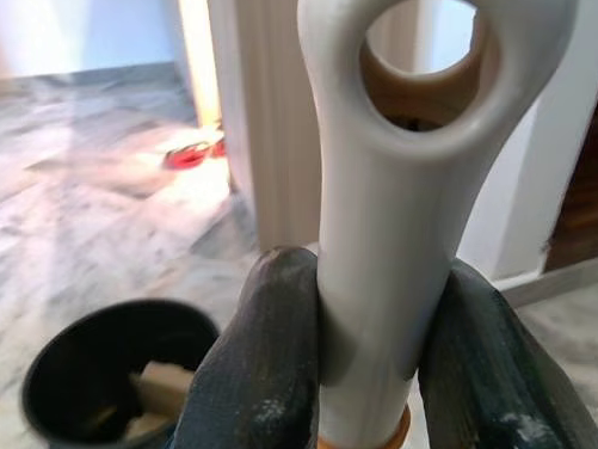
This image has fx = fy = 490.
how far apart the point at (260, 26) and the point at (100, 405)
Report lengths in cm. 80.0 cm.
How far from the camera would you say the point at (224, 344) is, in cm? 6.8 cm.
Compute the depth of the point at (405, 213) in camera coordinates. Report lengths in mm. 62 mm.
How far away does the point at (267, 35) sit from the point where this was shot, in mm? 1065 mm.
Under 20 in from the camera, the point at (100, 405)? Nope.
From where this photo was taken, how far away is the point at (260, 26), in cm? 105.2 cm.
